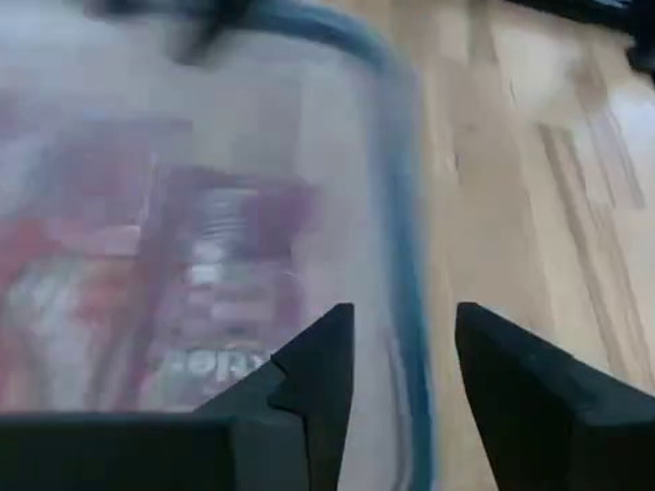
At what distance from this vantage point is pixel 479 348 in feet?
0.29

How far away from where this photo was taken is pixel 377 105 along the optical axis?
245 millimetres

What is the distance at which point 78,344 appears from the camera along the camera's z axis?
0.16 m

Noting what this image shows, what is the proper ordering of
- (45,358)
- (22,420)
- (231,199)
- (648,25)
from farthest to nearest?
1. (648,25)
2. (231,199)
3. (45,358)
4. (22,420)

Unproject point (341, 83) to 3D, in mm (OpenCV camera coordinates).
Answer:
(8, -89, 245)

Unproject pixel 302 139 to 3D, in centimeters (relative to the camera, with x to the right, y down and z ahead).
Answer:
(-1.2, -5.2, 22.2)

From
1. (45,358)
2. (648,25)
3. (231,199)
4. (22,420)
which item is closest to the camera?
(22,420)

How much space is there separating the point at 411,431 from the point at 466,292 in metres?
0.07

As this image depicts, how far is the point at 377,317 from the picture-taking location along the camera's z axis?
0.19m

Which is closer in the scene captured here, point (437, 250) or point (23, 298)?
point (23, 298)

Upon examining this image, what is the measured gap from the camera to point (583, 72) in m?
0.30

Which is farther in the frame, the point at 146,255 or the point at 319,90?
the point at 319,90

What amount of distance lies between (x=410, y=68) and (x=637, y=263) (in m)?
0.17

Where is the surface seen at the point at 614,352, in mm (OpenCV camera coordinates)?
(140, 52, 201)

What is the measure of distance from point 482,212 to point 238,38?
162 mm

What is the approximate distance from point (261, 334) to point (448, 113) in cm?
16.5

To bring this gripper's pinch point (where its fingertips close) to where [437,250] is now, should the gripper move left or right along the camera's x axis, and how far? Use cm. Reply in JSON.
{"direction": "right", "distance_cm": 3.2}

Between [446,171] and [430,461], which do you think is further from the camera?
[446,171]

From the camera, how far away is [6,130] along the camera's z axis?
195 millimetres

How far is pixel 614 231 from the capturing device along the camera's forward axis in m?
0.24

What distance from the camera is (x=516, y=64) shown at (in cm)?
28.6

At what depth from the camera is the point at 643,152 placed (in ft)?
0.90

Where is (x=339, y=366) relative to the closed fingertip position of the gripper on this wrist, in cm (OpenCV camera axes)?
(-1.9, 0.1, -3.0)

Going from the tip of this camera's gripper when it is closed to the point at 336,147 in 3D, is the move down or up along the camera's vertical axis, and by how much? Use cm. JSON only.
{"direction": "up", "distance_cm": 6.9}

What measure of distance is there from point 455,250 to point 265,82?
13.0 cm

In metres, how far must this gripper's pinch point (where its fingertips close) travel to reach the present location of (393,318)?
0.08

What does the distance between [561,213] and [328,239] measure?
13.5 cm
